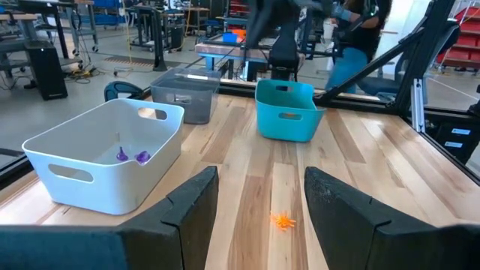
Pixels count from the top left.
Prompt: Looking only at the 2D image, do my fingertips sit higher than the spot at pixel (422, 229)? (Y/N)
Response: Y

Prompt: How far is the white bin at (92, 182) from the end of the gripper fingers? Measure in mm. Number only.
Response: 251

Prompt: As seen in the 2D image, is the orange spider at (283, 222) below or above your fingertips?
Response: below

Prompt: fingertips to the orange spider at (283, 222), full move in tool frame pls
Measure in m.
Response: 0.045 right, 0.159 down, 0.165 forward

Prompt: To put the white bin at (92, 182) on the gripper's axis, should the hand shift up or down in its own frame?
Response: down

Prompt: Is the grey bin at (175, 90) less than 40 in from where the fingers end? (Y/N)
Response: Y

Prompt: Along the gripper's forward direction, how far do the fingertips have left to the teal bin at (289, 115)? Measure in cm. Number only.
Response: 39.1

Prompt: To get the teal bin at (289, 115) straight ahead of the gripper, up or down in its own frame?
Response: down

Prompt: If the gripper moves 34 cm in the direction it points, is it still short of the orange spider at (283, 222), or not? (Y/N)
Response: N

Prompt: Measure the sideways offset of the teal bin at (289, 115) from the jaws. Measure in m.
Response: 0.086 right

